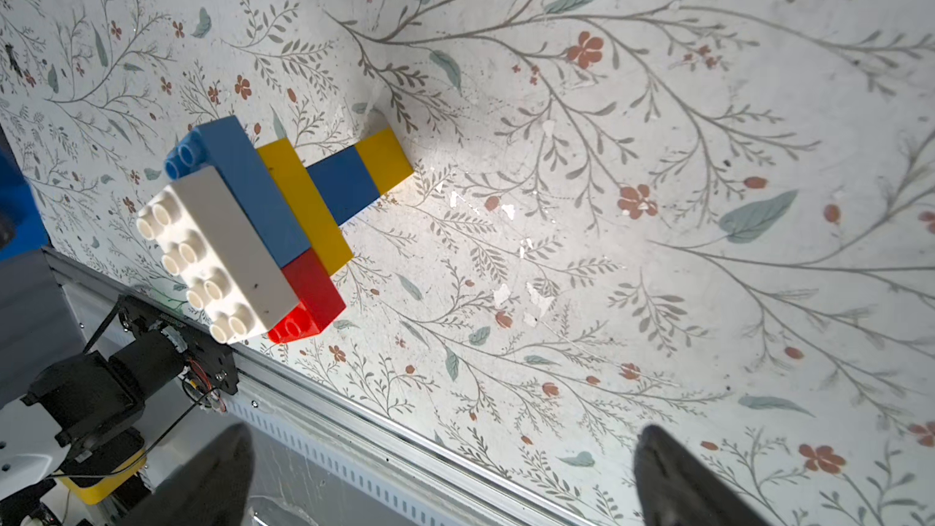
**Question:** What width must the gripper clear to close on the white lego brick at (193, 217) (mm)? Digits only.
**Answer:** 35

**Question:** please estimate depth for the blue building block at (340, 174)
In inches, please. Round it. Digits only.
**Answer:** 9

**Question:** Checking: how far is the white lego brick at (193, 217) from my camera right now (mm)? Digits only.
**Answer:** 154

